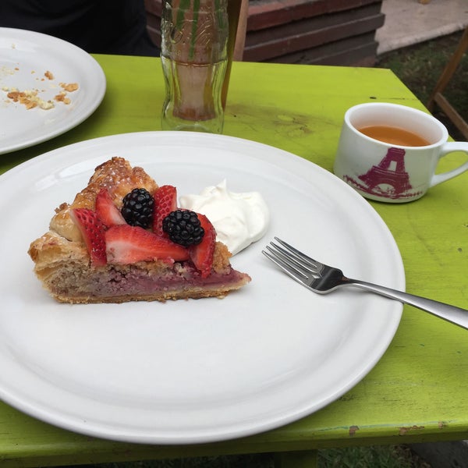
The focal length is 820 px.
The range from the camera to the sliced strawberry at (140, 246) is 46.6 centimeters.
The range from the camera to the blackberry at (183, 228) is 46.1 centimeters.
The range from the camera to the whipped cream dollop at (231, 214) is 49.4 centimeters.
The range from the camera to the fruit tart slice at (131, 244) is 46.4 centimeters.
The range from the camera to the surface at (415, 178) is 53.6 centimeters.
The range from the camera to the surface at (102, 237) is 46.6 centimeters.
